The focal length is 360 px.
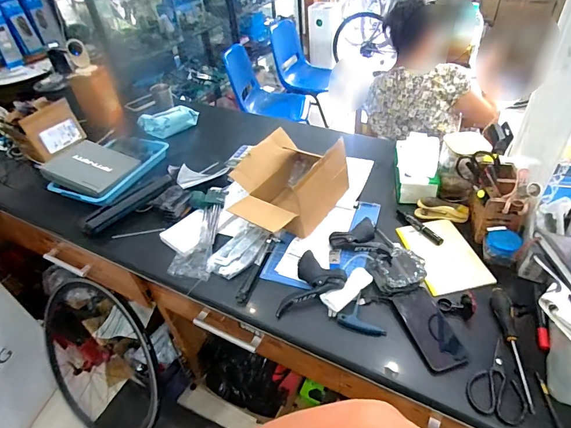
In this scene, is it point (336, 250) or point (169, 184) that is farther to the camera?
point (169, 184)

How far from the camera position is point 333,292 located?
75.9 cm

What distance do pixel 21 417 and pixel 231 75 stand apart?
2148mm

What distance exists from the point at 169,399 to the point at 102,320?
0.415 meters

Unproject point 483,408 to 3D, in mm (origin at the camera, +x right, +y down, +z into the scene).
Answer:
(328, 321, 594)

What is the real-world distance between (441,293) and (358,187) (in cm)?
39.1

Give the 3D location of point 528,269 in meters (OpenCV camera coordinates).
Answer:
(0.516, 0.118, 0.751)

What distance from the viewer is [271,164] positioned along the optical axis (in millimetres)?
987

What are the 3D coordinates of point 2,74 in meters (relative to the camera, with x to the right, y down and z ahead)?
(-1.223, -0.607, 1.622)

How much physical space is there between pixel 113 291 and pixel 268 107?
2020 millimetres

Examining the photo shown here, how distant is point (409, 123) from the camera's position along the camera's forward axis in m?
1.485

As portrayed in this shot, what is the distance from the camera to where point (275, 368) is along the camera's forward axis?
1.321 metres

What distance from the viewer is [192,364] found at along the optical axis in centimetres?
141.4

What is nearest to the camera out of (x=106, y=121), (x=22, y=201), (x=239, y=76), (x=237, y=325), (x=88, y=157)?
(x=237, y=325)

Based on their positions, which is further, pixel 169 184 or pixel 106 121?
pixel 106 121

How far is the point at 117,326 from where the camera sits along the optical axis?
1.456 m

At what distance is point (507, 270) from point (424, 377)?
0.341 metres

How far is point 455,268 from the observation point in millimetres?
799

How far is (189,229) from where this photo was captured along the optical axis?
3.154ft

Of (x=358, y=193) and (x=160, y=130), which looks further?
(x=160, y=130)

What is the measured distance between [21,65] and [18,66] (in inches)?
0.76

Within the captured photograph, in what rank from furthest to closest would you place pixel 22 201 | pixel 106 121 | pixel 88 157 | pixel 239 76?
pixel 239 76 → pixel 106 121 → pixel 22 201 → pixel 88 157

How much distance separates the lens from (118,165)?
1.239 meters
